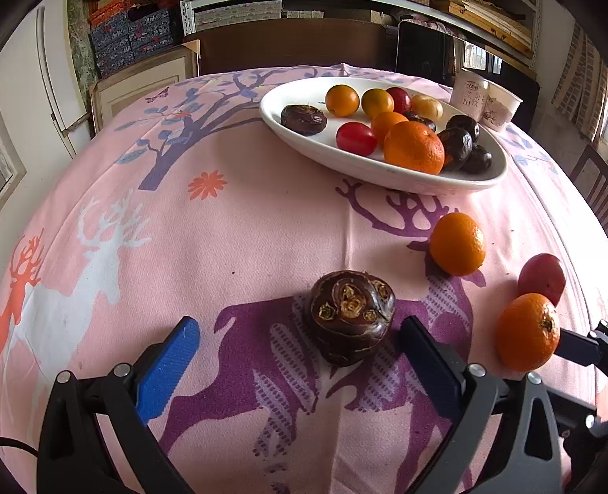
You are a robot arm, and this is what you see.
Please tell me the depth of the dark brown knobbly fruit at (351, 321) as seen from the camera. Tell me briefly.
Answer:
In this image, the depth of the dark brown knobbly fruit at (351, 321) is roughly 3.6in.
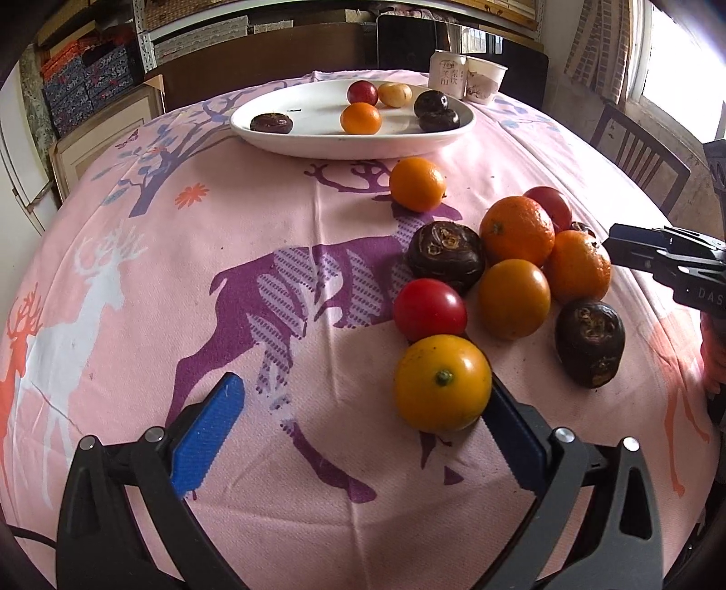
Please tell me the depth of the yellow tomato at (442, 384) as seen from the camera. Tell me briefly.
Answer:
In this image, the depth of the yellow tomato at (442, 384) is roughly 3.3in.
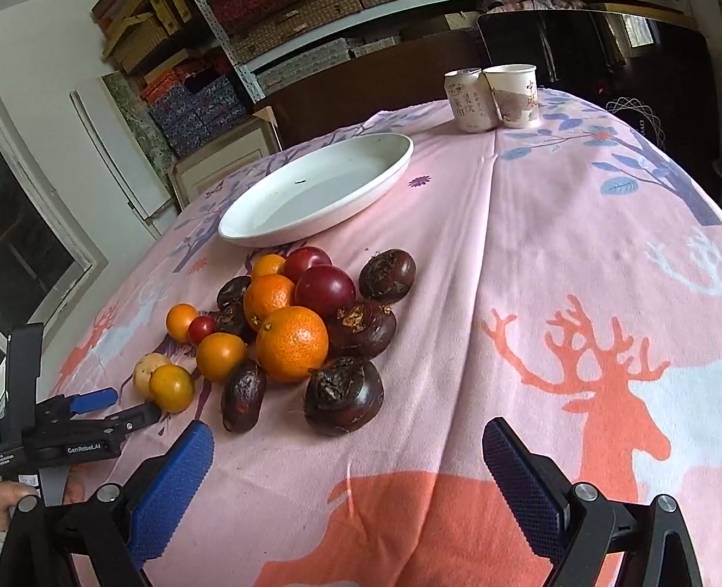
Please tell me the depth of the white plate at (318, 193) as seen from the camera. Tell me briefly.
Answer:
In this image, the depth of the white plate at (318, 193) is roughly 16.5in.
